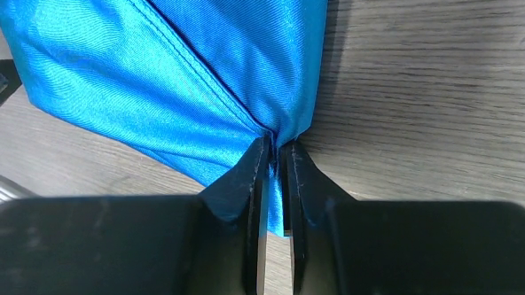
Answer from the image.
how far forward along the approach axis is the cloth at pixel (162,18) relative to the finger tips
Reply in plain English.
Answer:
Approx. 44 mm.
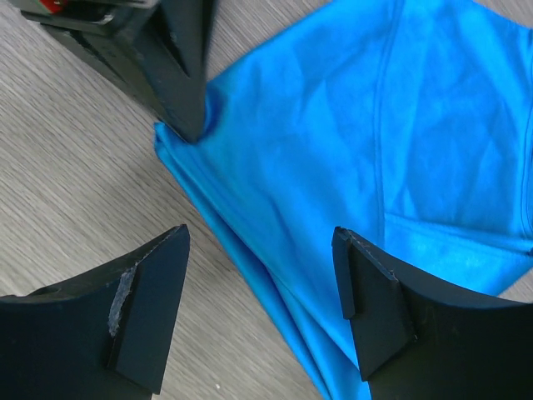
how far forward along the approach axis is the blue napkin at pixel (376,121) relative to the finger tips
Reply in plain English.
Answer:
Approx. 112 mm.
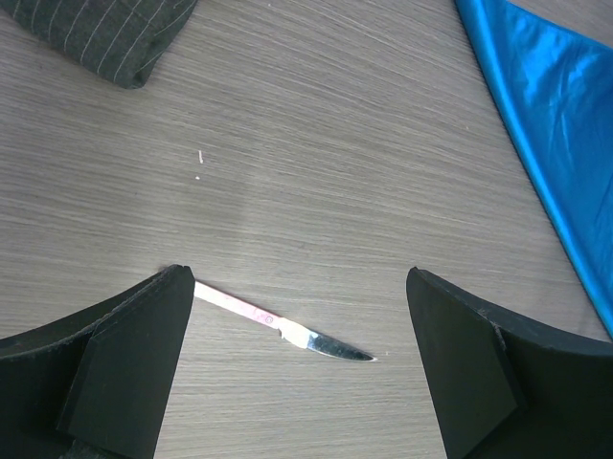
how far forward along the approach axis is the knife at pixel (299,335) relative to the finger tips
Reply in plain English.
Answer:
Approx. 73 mm.
